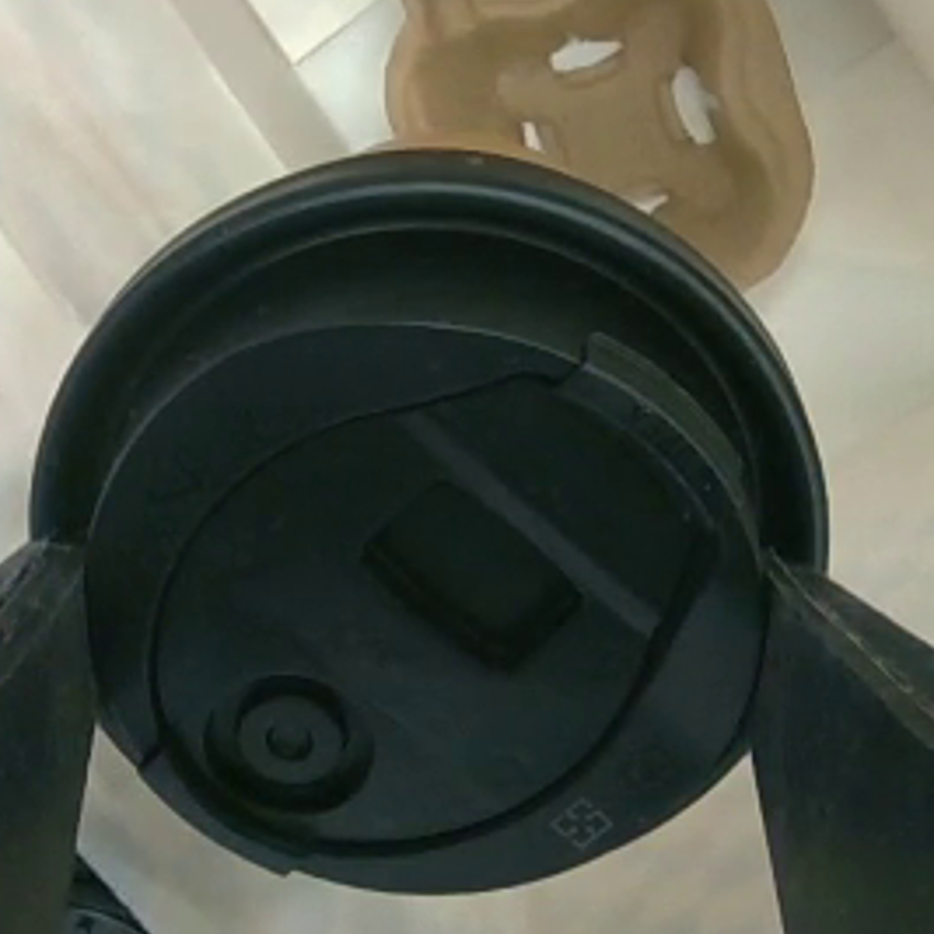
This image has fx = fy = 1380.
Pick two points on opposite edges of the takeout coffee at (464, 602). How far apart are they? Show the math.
Real size ~ 8.3 cm
Endpoints: (315, 168), (558, 872)
Size in pixels = sqrt((558 - 315)**2 + (872 - 168)**2) = 745 px
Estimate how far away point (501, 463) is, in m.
0.135
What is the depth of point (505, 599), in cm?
14.1
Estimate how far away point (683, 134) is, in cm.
39.0
